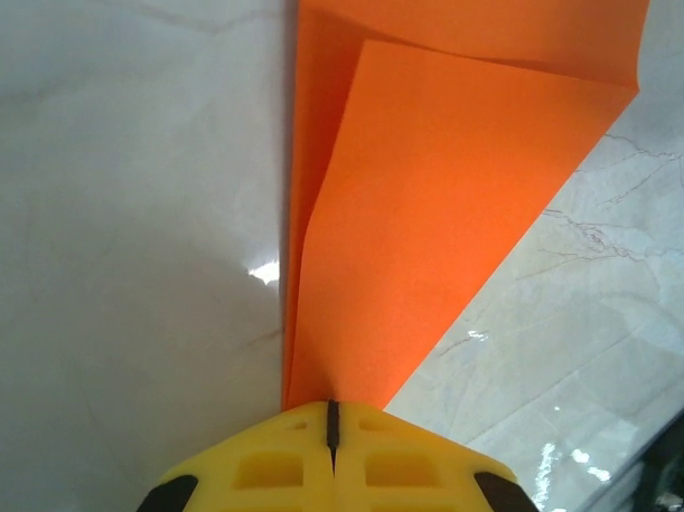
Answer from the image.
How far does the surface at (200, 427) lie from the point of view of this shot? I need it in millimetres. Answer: 77 millimetres.
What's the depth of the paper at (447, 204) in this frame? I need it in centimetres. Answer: 9.4 centimetres.
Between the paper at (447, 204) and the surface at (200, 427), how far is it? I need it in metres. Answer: 0.065 metres.
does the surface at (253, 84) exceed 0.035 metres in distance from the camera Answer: Yes.
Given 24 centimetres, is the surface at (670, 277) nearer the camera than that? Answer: Yes.
